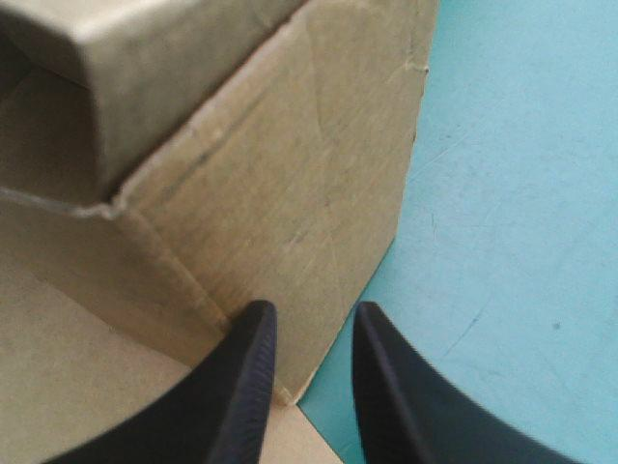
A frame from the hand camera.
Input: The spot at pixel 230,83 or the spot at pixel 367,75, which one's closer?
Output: spot at pixel 230,83
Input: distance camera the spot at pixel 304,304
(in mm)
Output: 163
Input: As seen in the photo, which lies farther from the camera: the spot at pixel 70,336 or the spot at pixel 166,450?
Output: spot at pixel 70,336
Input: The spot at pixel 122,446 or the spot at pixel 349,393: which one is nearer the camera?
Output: spot at pixel 122,446
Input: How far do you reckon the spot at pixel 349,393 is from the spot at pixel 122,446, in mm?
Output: 182
